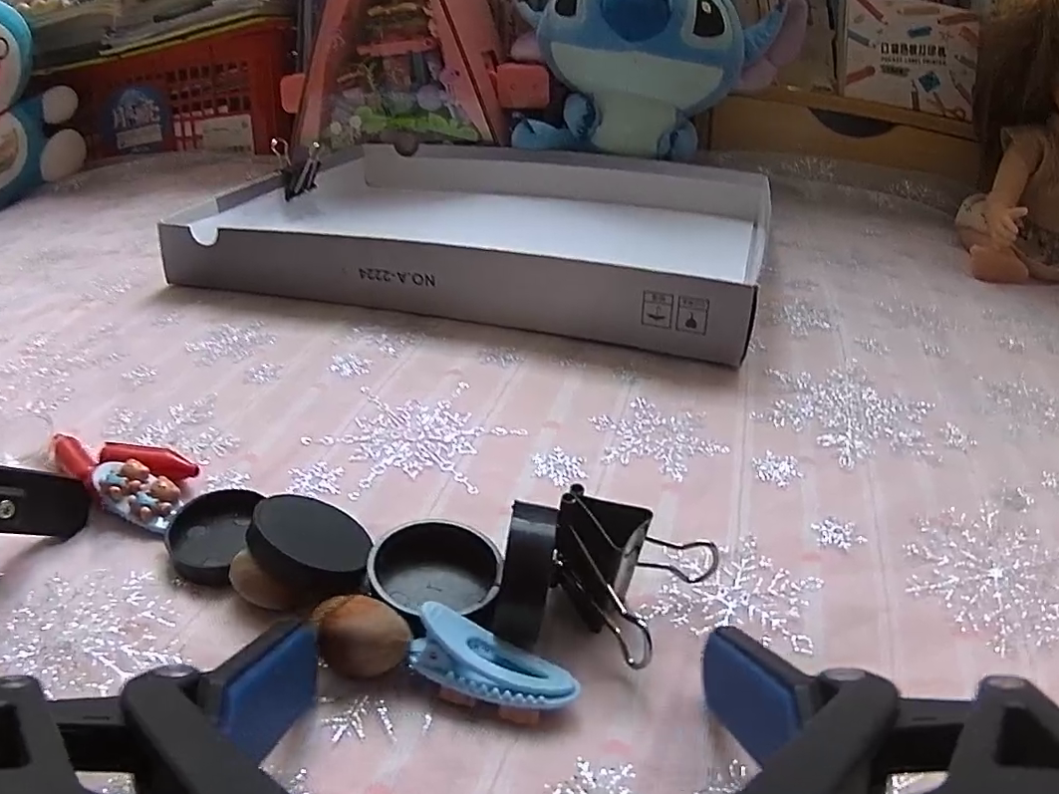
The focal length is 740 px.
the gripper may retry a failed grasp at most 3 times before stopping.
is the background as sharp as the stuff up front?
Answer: no, the things at the back look a bit softer and blurrier.
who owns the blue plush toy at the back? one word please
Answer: unknown
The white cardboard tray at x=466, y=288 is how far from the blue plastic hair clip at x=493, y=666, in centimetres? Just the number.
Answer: 19.3
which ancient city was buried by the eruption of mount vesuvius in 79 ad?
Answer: pompeii was buried by that eruption, along with nearby towns like herculaneum.
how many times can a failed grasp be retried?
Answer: it can be retried up to 3 times.
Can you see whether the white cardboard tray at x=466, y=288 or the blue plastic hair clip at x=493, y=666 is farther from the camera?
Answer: white cardboard tray
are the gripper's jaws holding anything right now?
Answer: no, they're empty
